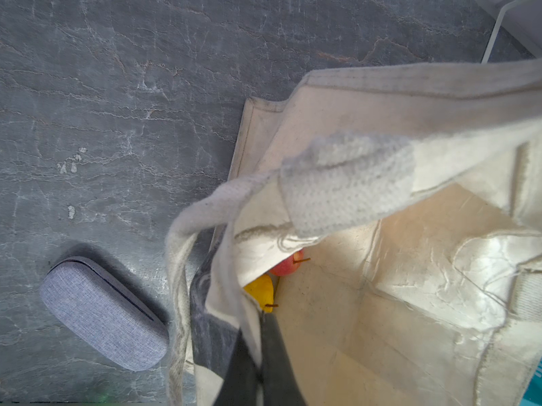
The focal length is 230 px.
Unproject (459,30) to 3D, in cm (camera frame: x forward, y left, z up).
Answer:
(40.4, -31.3, 27.0)

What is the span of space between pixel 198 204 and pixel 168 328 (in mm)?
288

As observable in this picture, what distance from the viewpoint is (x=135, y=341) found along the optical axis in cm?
26.0

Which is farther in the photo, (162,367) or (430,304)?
(162,367)

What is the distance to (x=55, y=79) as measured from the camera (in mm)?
222

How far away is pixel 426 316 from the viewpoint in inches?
9.97

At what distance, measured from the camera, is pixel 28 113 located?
0.716 feet

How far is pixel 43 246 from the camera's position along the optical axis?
24.1 centimetres

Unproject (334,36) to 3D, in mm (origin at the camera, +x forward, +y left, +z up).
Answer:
(326, -88, 220)

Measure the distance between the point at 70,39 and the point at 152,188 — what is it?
0.165 metres

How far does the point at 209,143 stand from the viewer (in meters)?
0.287

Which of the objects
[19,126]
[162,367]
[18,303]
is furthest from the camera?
[162,367]

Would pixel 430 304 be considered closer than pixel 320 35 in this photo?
Yes

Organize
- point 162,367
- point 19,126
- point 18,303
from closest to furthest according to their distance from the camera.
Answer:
point 19,126 < point 18,303 < point 162,367

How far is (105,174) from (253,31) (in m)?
0.245

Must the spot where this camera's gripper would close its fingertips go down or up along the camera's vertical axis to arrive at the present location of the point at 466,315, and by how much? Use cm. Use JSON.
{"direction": "down", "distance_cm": 4.6}

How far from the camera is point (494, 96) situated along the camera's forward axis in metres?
0.069

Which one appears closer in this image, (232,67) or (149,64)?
(149,64)

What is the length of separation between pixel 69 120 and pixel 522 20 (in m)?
0.737

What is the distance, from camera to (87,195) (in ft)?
0.815

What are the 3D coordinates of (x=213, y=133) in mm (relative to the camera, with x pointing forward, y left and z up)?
(288, 74, 84)

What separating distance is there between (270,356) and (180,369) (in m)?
0.282

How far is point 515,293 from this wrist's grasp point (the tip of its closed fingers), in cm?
21.9

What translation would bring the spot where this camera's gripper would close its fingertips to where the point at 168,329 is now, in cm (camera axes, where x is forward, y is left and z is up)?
(21.2, 13.4, -11.3)

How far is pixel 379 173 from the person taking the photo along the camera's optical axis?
0.068 metres

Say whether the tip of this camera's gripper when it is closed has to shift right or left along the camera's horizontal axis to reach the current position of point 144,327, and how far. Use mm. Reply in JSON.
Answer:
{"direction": "left", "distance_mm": 143}

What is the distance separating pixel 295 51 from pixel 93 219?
0.326 metres
